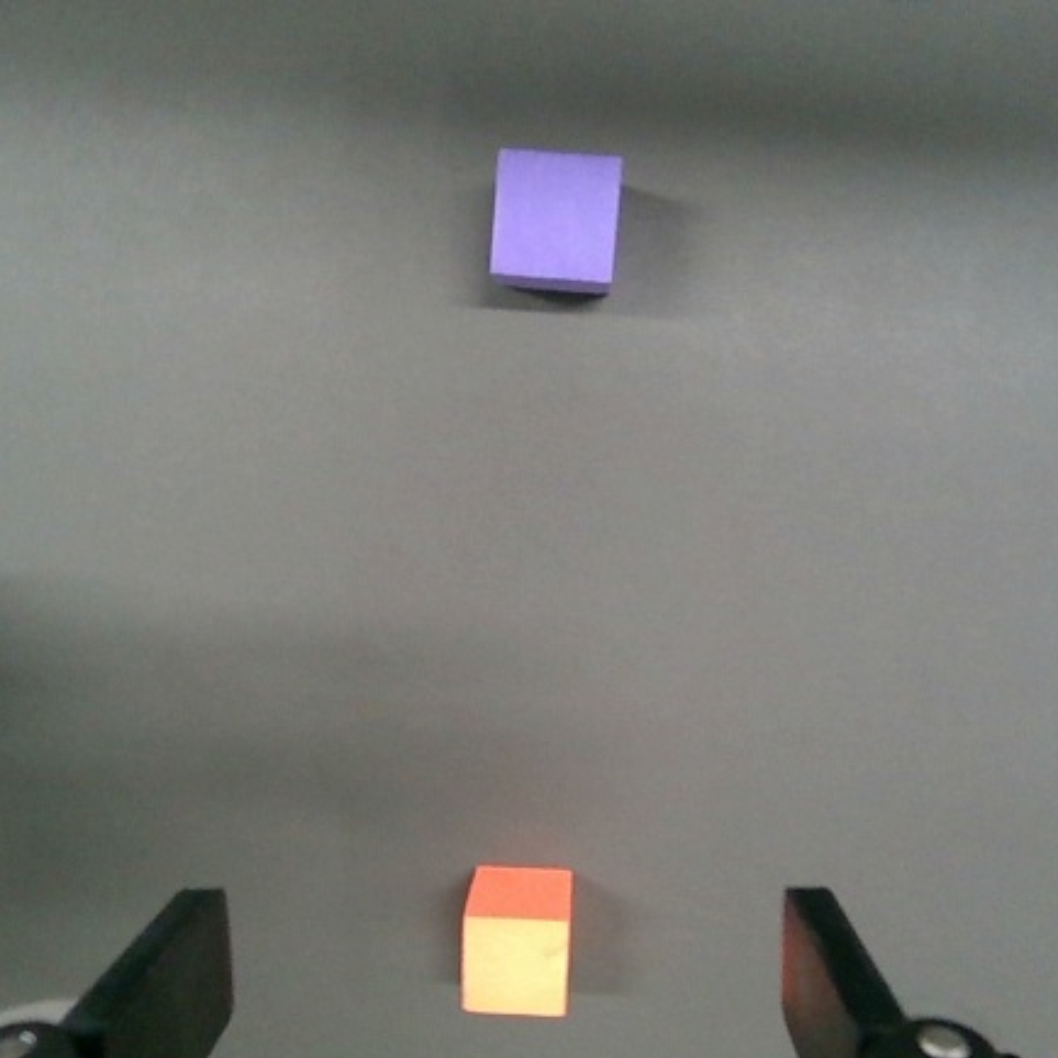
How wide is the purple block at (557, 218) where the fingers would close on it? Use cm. 6.2 cm.
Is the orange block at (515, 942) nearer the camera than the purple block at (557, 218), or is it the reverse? The purple block.
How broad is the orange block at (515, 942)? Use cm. 6.3 cm.
